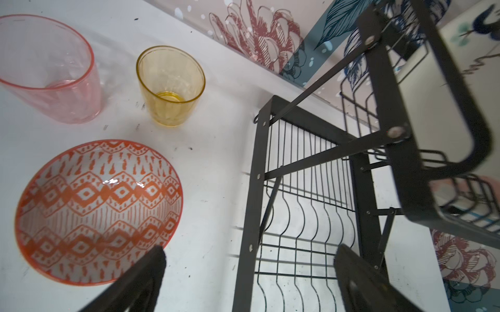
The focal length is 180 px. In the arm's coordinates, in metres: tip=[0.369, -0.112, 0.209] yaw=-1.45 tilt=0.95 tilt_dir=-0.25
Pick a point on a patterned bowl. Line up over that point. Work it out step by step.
Patterned bowl: at (99, 207)
Spot straight below the gripper: (186, 239)
Offset right in the picture ≈ -0.099 m
Offset up in the picture ≈ 0.033 m
Picture right, in the arm's axes = (cos(yaw), sin(yaw)) = (cos(-1.45), sin(-1.45)) = (0.121, -0.993)
Picture up, in the arm's axes = (-sin(yaw), cos(yaw)) = (0.993, 0.121)
Move = offset right × picture right + offset up × picture up = -0.099 × (0.121, -0.993) + 0.033 × (0.993, 0.121) = (0.021, 0.102) m
Target = tip + move = (0.369, -0.112) + (0.021, 0.102) = (0.390, -0.010) m
Distance to move = √(0.021² + 0.102²) = 0.104 m
Lined up before the move (within 0.02 m)? 0.104 ≥ 0.02, so no
